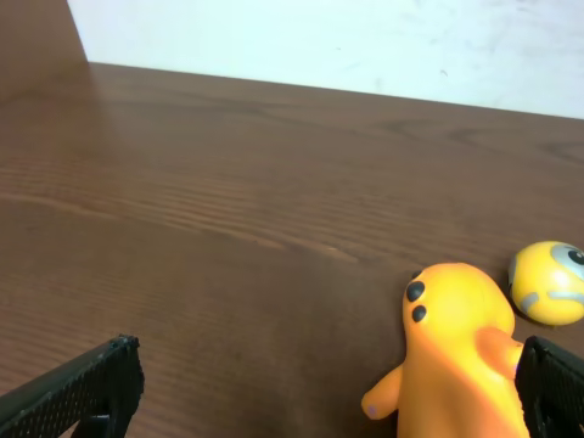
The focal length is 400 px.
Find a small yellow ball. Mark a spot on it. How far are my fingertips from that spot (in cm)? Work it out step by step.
Where the fingertips would meet: at (320, 359), depth ≈ 9.5 cm
Small yellow ball: at (556, 284), depth ≈ 25.3 cm
Ahead = object depth - fingertip depth = 25.3 - 9.5 = 15.8 cm
Right of the fingertips ≈ 15.1 cm
Down from the fingertips ≈ 0.8 cm
Straight-line distance = √(ahead² + right² + down²) = √(15.8² + 15.1² + 0.8²) = 21.9 cm
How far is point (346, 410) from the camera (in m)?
0.234
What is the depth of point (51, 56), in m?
0.609
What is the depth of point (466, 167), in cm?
44.6
